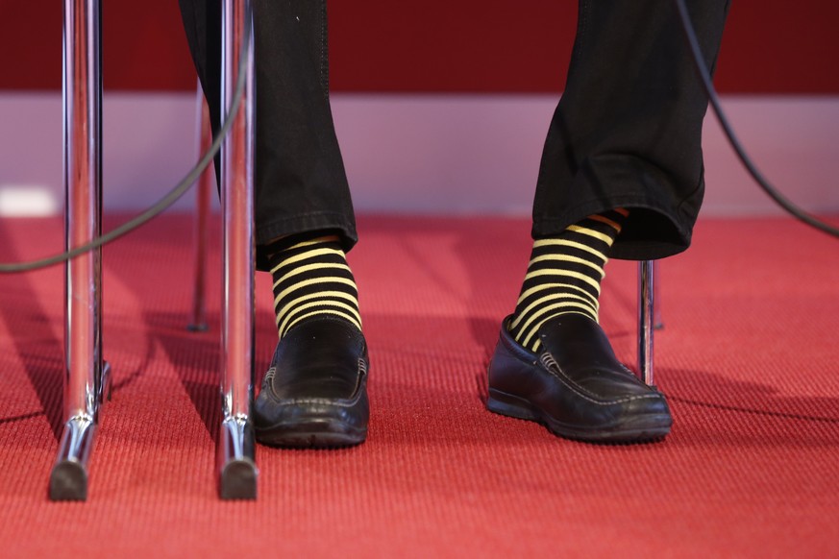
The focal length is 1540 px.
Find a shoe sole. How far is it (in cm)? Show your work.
Position in the image: (575, 432)
Opposite edges: (486, 405), (665, 436)
Apparent size = √((665 − 486)² + (436 − 405)²) = 182 px
Physical size ≈ 16.0 cm
Depth = focal length × physical size / apparent size = 1540 × 16.0 / 182 = 135.4 cm
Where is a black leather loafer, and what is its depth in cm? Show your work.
Position in the image: (575, 385)
Opposite edges: (494, 354), (671, 424)
Apparent size = √((671 − 494)² + (424 − 354)²) = 190 px
Physical size ≈ 17.2 cm
Depth = focal length × physical size / apparent size = 1540 × 17.2 / 190 = 139.4 cm
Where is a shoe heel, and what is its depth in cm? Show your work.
Position in the image: (509, 405)
Opposite edges: (487, 398), (538, 418)
Apparent size = √((538 − 487)² + (418 − 398)²) = 55 px
Physical size ≈ 5.2 cm
Depth = focal length × physical size / apparent size = 1540 × 5.2 / 55 = 145.6 cm
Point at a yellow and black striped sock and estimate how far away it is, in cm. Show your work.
Position in the image: (564, 276)
Opposite edges: (516, 341), (618, 208)
Apparent size = √((618 − 516)² + (341 − 208)²) = 168 px
Physical size ≈ 16.0 cm
Depth = focal length × physical size / apparent size = 1540 × 16.0 / 168 = 146.7 cm
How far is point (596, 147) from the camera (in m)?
1.46
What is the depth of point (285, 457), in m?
1.32
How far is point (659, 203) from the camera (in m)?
1.44
